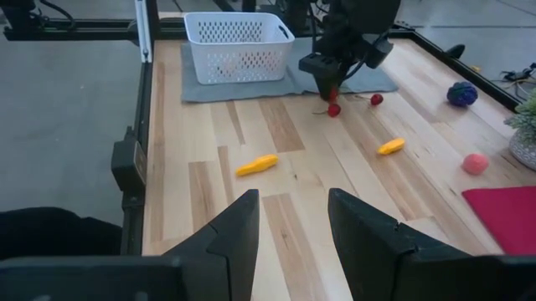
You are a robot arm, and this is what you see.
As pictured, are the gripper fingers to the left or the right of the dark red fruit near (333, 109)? left
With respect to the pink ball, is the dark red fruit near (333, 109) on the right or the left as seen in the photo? left
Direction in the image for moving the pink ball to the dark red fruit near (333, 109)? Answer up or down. up
